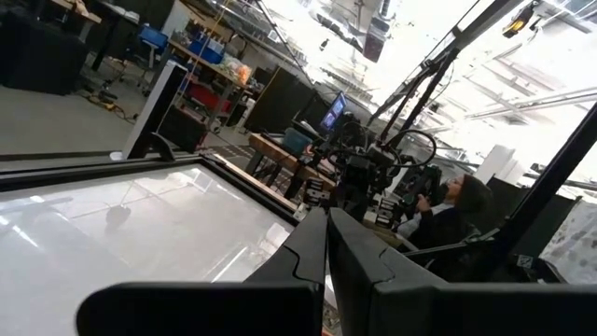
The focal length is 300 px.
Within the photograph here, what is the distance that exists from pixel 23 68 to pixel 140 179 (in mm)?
3165

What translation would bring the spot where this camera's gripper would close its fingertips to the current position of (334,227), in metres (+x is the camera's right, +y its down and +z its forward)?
(0.000, -0.003, -0.022)

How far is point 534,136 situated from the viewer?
3871mm

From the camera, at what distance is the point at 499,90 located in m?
3.822

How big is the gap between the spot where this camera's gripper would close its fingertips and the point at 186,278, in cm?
34.3

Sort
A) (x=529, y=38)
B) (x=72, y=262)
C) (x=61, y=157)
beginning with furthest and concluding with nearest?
1. (x=529, y=38)
2. (x=61, y=157)
3. (x=72, y=262)

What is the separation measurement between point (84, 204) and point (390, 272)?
1.534 feet

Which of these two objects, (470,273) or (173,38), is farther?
(173,38)

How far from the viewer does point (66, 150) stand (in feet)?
7.369

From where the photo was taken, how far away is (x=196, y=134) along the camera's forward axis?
3.740 m

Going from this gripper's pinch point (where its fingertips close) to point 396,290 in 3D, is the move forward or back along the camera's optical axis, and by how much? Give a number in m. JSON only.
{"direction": "back", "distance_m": 0.057}

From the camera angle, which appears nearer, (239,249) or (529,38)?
(239,249)

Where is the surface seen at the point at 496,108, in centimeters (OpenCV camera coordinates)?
(269.1, -85.2, 410.7)

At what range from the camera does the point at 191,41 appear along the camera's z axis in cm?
451.9

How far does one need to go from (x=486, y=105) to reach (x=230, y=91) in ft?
12.385

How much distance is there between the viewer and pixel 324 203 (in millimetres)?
600

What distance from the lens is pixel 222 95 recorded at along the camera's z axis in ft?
15.571

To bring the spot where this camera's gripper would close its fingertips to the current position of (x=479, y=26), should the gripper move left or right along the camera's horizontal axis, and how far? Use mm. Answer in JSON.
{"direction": "right", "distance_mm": 1367}

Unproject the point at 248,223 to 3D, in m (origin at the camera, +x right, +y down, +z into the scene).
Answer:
(-0.109, 0.111, 0.637)

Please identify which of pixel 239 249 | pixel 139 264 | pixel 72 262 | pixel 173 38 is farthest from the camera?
pixel 173 38

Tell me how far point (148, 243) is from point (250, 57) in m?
5.000

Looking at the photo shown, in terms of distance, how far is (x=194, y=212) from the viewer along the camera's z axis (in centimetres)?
55.5

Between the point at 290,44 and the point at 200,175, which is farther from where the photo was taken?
the point at 290,44

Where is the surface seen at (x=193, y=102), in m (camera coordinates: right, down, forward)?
(-1.696, -1.089, 4.785)

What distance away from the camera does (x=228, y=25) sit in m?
4.867

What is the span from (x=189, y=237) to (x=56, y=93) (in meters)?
3.602

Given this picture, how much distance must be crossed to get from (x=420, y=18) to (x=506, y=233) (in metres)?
3.553
